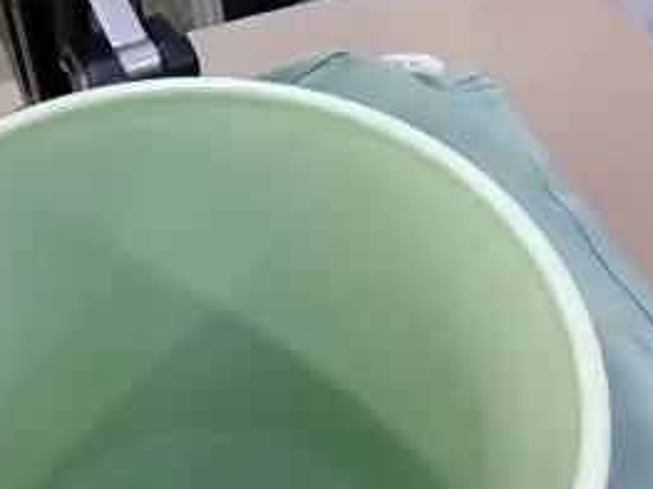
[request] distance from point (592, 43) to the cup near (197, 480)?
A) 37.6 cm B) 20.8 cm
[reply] A
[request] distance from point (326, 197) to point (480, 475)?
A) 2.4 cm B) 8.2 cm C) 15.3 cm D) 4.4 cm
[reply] D
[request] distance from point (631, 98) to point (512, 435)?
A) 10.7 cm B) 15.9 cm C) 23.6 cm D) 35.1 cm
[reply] D
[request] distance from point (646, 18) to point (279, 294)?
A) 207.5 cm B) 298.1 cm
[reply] A
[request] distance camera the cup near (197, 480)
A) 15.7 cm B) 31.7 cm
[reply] A
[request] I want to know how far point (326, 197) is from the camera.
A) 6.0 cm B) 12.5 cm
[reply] B
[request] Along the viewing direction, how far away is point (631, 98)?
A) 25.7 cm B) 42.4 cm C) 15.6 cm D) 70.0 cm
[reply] B
